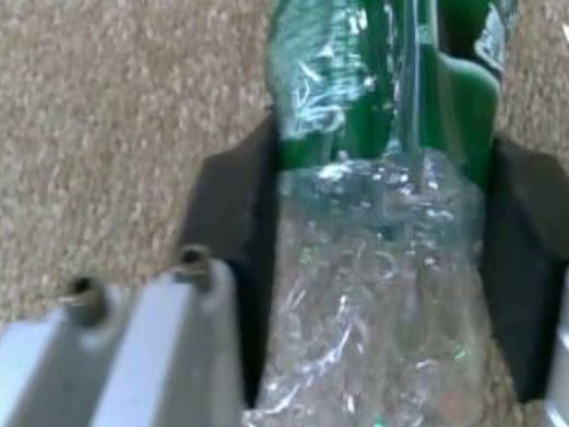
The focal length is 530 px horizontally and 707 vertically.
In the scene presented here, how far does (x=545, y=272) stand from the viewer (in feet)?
0.286

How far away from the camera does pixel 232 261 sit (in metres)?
0.089

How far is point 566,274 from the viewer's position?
0.084 meters

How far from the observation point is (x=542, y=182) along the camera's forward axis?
0.100m

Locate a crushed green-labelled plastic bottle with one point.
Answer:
(394, 49)
